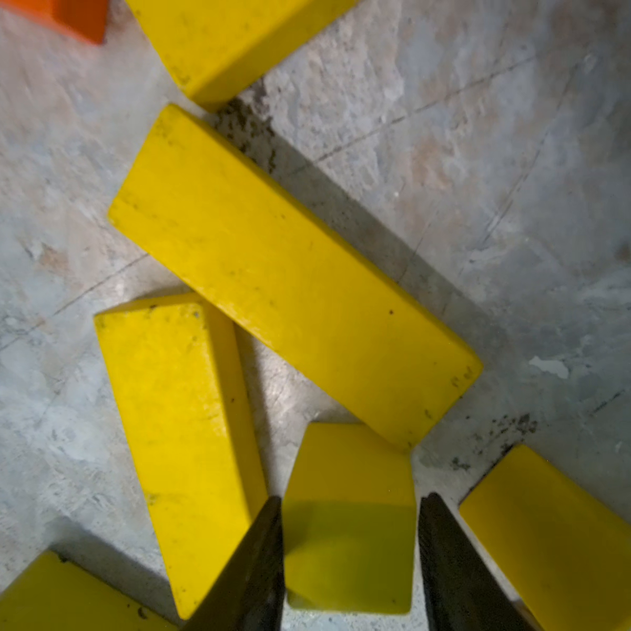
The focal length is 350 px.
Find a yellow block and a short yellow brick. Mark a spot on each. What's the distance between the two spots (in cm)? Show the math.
Yellow block: at (166, 340), depth ≈ 8.6 cm
Short yellow brick: at (348, 509), depth ≈ 7.8 cm
Gap in the image plane ≈ 5.6 cm
Depth gap = 8.6 − 7.8 = 0.8 cm
Straight-line distance = √(gap in the image plane² + depth gap²) = √(5.6² + 0.8²) = 5.7 cm
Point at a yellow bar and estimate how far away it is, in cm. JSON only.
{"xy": [580, 563], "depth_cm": 8.8}
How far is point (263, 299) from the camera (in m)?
0.08
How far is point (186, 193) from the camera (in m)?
0.08
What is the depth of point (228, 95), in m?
0.08
